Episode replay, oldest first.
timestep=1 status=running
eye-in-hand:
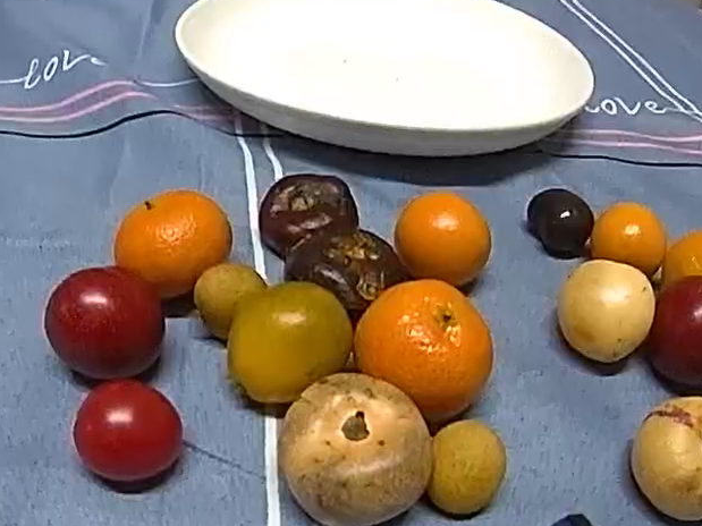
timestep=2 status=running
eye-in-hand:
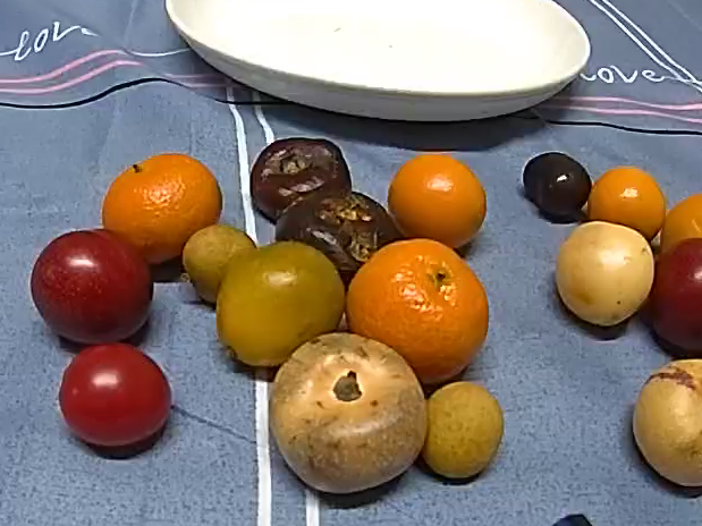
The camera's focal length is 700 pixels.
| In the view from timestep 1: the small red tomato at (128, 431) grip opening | 33 mm |
